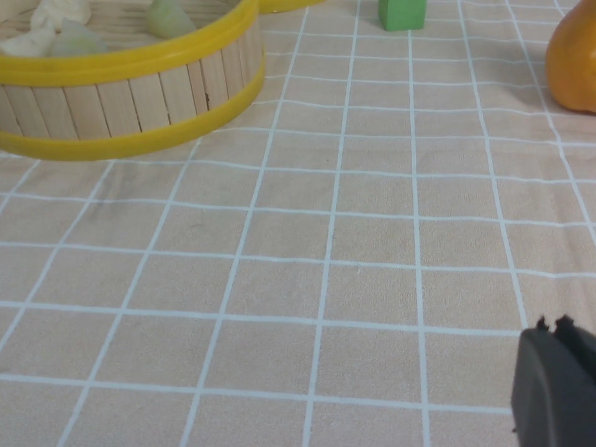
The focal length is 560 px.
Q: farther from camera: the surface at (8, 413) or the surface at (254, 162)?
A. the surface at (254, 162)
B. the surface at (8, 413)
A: A.
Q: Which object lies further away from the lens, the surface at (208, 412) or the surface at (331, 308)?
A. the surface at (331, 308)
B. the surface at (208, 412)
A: A.
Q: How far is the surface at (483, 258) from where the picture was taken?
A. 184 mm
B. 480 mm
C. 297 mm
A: C.
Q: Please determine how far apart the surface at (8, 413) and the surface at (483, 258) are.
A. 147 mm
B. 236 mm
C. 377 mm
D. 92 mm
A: B.
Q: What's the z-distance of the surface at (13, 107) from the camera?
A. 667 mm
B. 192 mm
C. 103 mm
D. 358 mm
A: D.
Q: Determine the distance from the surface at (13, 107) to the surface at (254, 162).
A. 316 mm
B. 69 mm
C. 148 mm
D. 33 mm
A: C.
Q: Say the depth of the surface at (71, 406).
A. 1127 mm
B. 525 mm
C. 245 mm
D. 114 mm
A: C.
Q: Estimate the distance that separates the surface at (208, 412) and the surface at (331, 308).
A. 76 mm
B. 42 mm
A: A.
